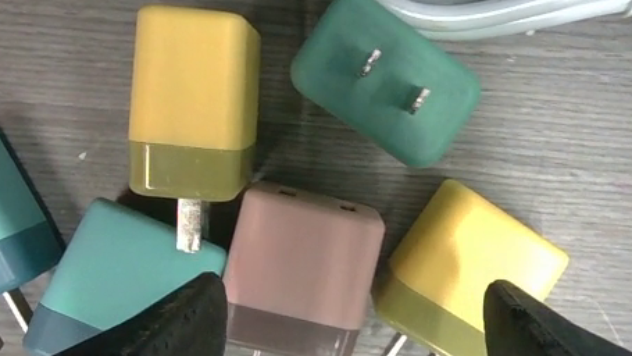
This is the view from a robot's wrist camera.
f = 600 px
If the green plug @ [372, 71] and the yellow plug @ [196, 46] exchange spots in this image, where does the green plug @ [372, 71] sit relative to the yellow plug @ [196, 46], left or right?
left
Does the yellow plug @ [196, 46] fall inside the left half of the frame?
yes
